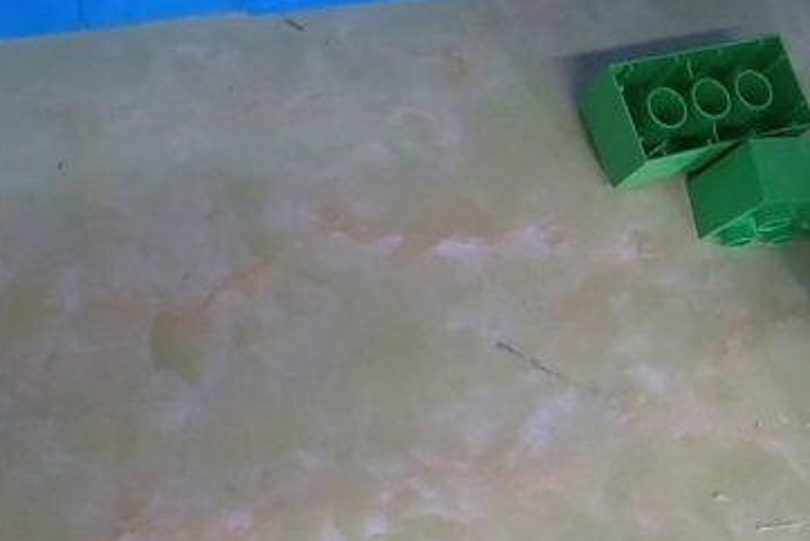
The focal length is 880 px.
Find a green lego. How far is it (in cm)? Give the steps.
Pixel: (660, 113)
Endpoints: (589, 133), (798, 83)
Apparent size = √((798 - 589)² + (133 - 83)²) = 215 px
Physical size ≈ 6.8 cm
Distance from the camera = focal length · physical size / apparent size = 880 · 6.8 / 215 = 27.8 cm
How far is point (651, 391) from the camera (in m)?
0.258
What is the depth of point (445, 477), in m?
0.237
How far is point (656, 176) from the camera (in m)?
0.267
